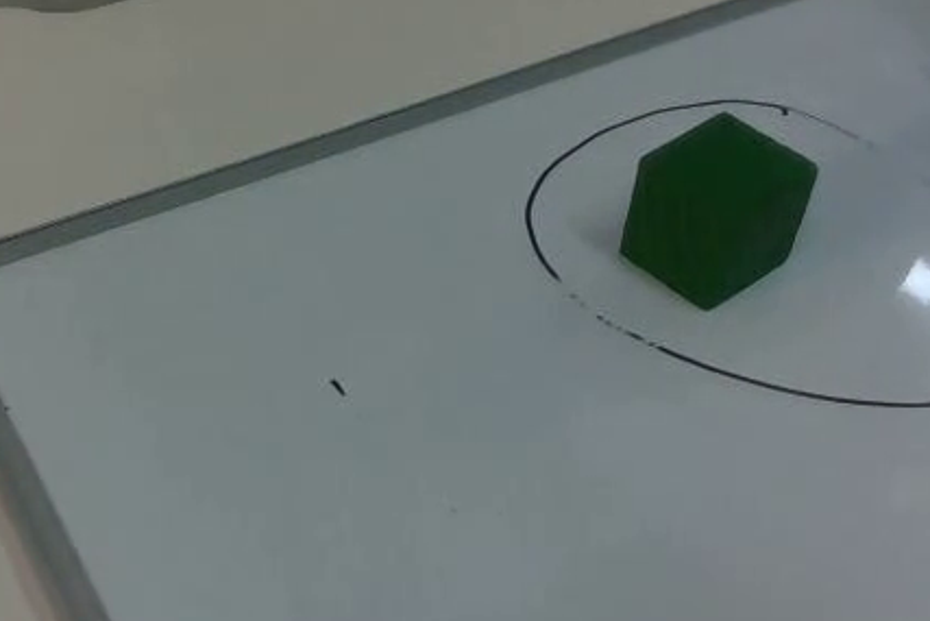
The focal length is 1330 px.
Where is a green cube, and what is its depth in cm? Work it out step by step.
Position in the image: (722, 197)
Opposite edges: (671, 286), (757, 132)
Size in pixels = √((757 - 671)² + (286 - 132)²) = 176 px
True size ≈ 6.8 cm
Depth = focal length × true size / size in pixels = 1330 × 6.8 / 176 = 51.4 cm
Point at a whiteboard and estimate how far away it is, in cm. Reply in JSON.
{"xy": [441, 539], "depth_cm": 47.7}
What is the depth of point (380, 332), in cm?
54.8
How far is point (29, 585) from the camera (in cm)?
46.9
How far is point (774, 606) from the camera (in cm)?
45.5
